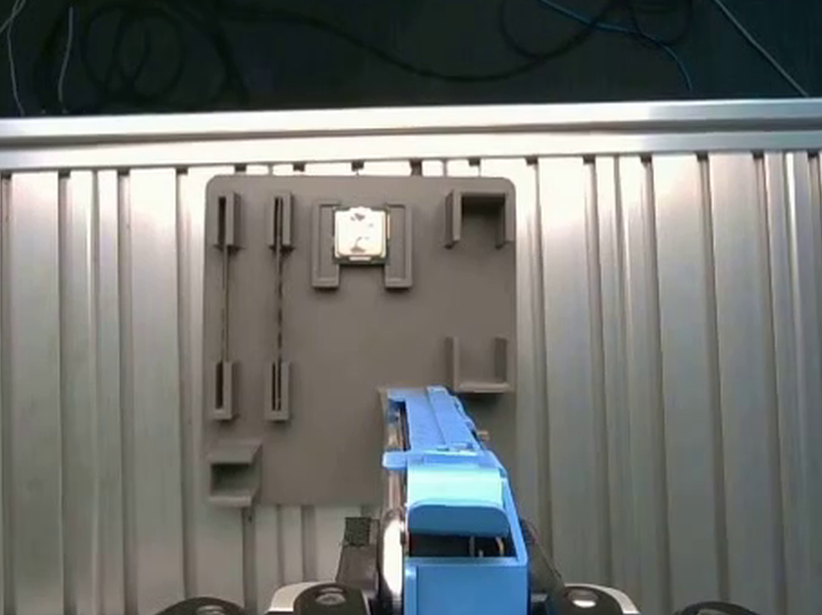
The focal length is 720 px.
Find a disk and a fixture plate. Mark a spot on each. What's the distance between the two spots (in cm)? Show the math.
Disk: at (361, 234), depth ≈ 46.4 cm
Fixture plate: at (353, 355), depth ≈ 47.1 cm
Difference in the image plane ≈ 7.9 cm
Depth difference = 47.1 − 46.4 = 0.7 cm
Total distance = √(difference in the image plane² + depth difference²) = √(7.9² + 0.7²) = 7.9 cm
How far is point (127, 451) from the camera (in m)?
0.477
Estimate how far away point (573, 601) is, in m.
0.109
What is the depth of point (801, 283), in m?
0.486
